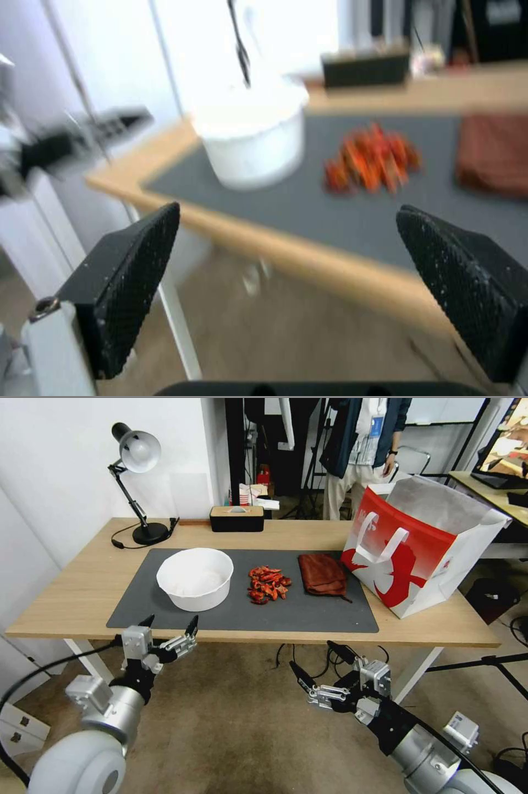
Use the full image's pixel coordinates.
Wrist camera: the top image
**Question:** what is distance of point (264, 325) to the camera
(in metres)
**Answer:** 1.207m.

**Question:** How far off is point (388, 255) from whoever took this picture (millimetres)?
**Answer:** 308mm.

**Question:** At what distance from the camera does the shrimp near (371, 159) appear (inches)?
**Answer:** 17.7in.

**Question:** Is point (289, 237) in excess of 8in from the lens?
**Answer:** Yes.

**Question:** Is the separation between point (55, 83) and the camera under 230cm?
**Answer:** Yes.

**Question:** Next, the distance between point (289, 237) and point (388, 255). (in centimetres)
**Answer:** 12.6cm.

